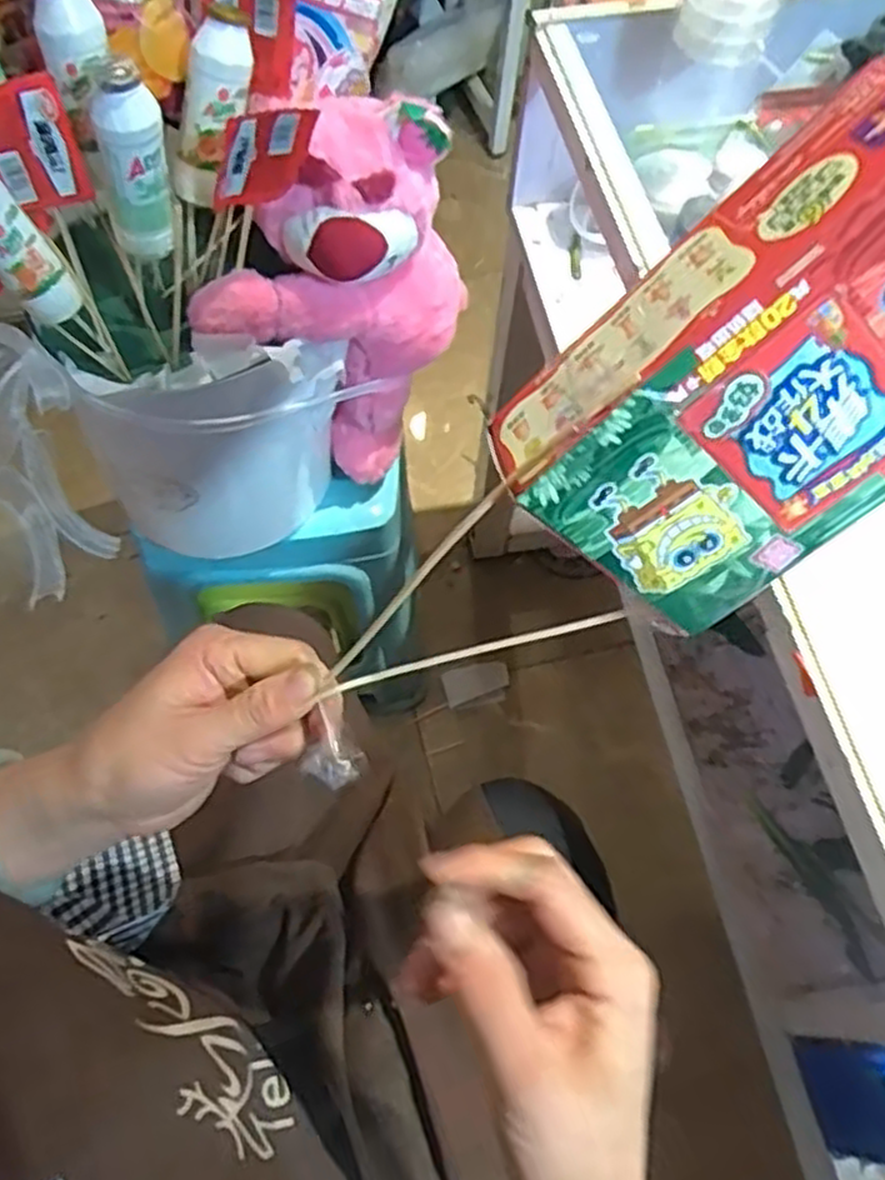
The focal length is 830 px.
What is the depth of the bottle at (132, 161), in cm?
49.1
